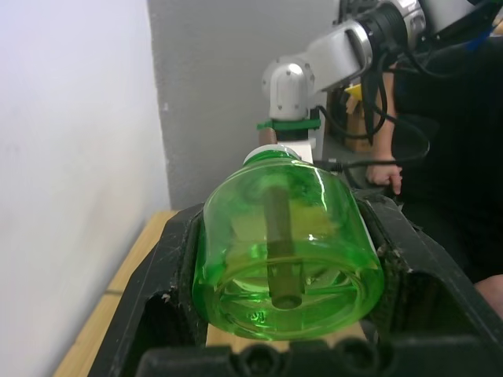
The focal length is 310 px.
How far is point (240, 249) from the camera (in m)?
0.07
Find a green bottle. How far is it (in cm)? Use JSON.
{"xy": [288, 270], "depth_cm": 6.7}
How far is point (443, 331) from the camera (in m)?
0.06
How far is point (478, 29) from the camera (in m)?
0.31
